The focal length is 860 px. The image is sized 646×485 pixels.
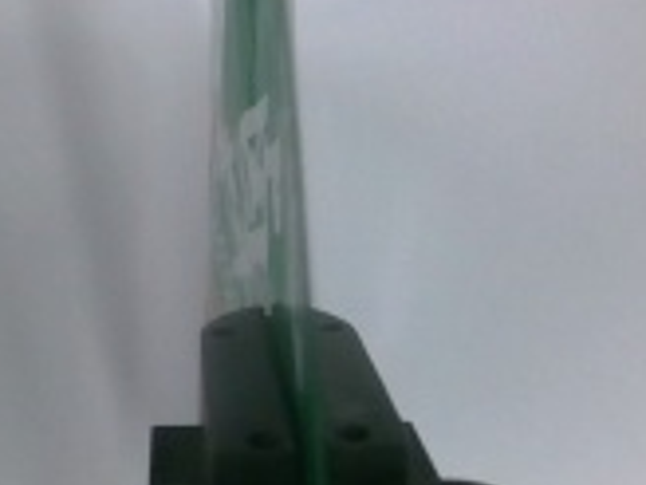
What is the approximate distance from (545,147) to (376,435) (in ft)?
0.74

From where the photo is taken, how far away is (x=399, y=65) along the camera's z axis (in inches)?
11.55

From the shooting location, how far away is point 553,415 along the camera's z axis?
0.948 feet

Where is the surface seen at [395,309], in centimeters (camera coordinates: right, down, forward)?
(2.3, 2.3, 28.8)

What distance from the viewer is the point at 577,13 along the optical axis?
29.7 centimetres

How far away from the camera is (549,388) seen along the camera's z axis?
0.29 meters

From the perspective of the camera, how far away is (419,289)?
11.38 inches

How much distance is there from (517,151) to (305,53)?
7.6cm

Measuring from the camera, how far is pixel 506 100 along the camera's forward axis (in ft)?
0.96

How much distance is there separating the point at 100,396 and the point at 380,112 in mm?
133

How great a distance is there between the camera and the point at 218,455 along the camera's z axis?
0.260 feet

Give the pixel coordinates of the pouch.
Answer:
[258,108]

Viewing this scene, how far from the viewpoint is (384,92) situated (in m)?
0.29

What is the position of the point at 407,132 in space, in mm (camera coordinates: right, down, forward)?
(26, -35, 292)

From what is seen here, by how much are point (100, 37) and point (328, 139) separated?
0.278 feet
